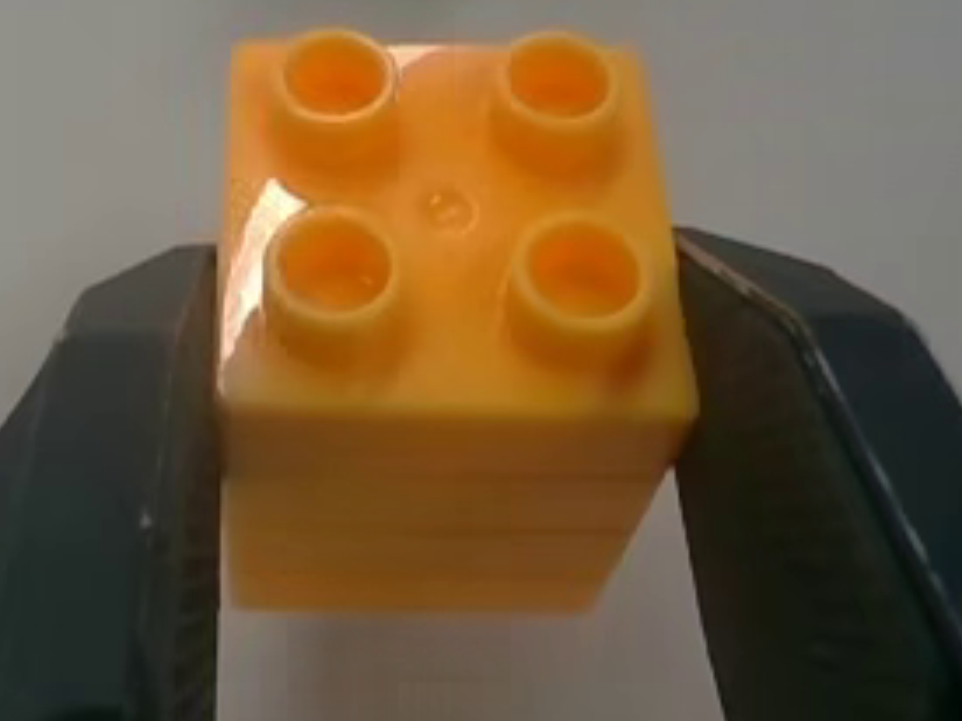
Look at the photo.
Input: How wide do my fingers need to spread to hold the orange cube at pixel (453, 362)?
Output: 3.0 cm
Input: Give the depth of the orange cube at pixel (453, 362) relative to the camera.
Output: 8.8 cm
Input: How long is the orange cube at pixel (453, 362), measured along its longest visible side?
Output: 4.3 cm
